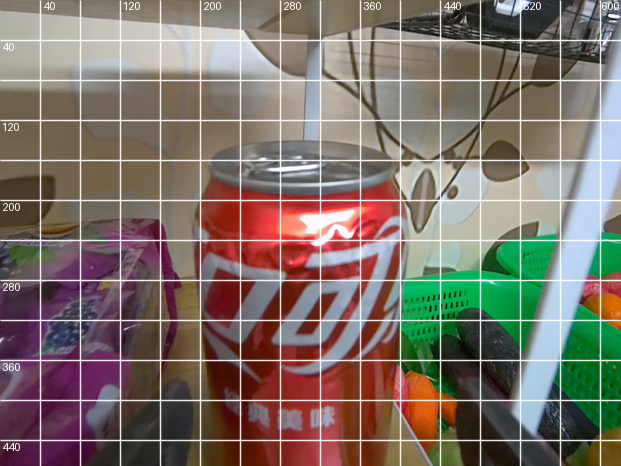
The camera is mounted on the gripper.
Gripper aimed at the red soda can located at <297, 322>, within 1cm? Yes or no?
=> No
